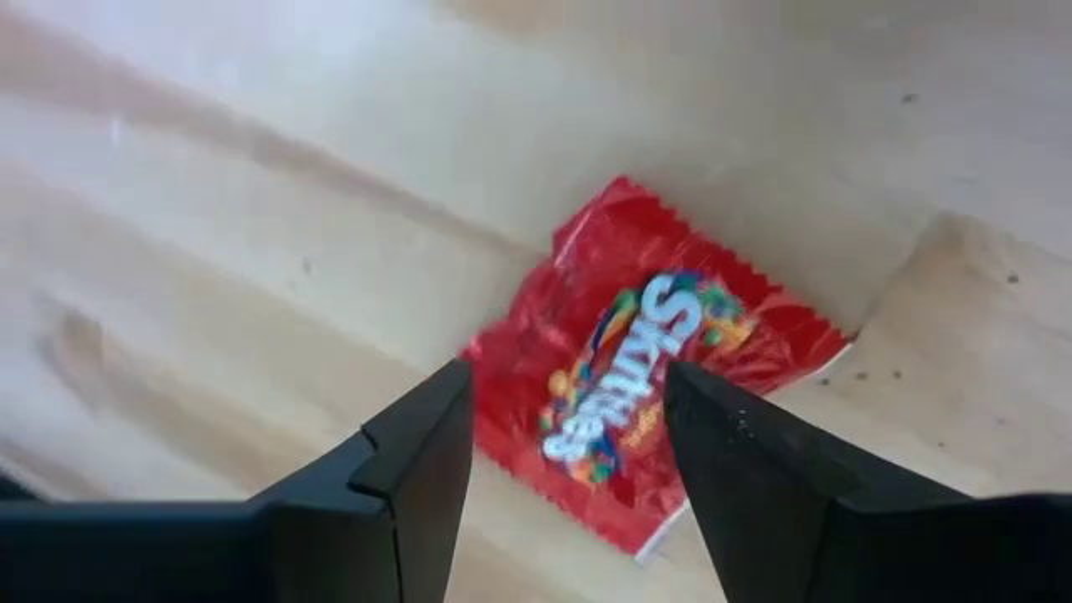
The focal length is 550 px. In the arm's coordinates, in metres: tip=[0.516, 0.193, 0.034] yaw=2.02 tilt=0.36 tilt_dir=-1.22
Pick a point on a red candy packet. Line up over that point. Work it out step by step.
Red candy packet: at (642, 298)
Going straight down, the gripper lands at: (609, 352)
Offset right in the picture ≈ 0.007 m
Offset up in the picture ≈ 0.014 m
Picture right, in the arm's axes = (cos(yaw), sin(yaw)) = (cos(2.02), sin(2.02)) = (-0.434, 0.901)
Picture up, in the arm's axes = (-sin(yaw), cos(yaw)) = (-0.901, -0.434)
Move = offset right · picture right + offset up · picture up = 0.007 · (-0.434, 0.901) + 0.014 · (-0.901, -0.434) = (-0.016, 0.000) m
New position = tip + move = (0.516, 0.193) + (-0.016, 0.000) = (0.500, 0.193) m
Length of the move = √((-0.016)² + 0.000²) = 0.016 m
Lined up before moving (within 0.02 m)? 0.016 < 0.02, so yes
